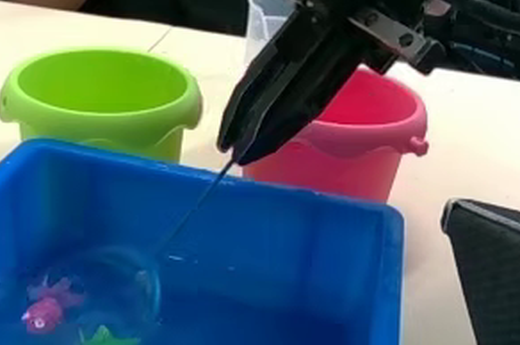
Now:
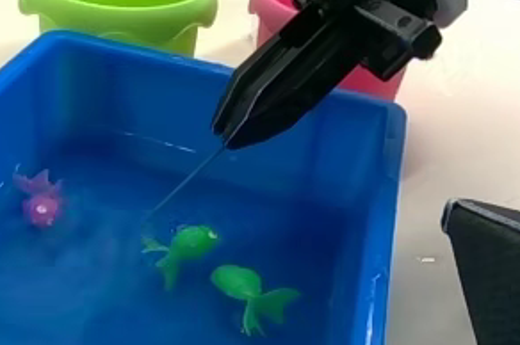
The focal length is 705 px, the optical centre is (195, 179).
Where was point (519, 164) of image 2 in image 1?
hidden
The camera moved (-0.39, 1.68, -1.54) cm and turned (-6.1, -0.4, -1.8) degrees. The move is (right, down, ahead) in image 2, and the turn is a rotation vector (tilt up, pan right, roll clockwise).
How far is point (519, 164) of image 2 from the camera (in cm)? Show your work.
Same point in image 1: hidden, so can't triangulate
Depth by eye ≈ 47.1 cm
